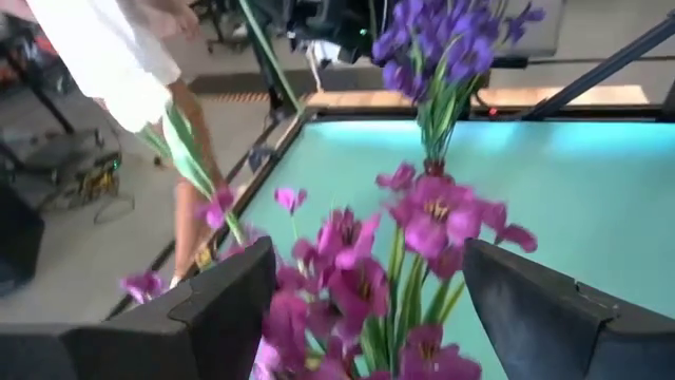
Question: If a finger tracing straight across the picture must touch the purple flower at (x=143, y=285) before the stray magenta bloom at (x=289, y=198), does it start from the right or left?
Answer: left

Question: After applying np.flipud to the image, which would appear lower, the stray magenta bloom or the purple flower at (x=143, y=285)?
Answer: the stray magenta bloom

Question: If a tracker's offset is estimated x minus true x (rightward positive), and it put the estimate on the stray magenta bloom when the truth was the purple flower at (x=143, y=285), is the offset positive or negative?
Answer: positive

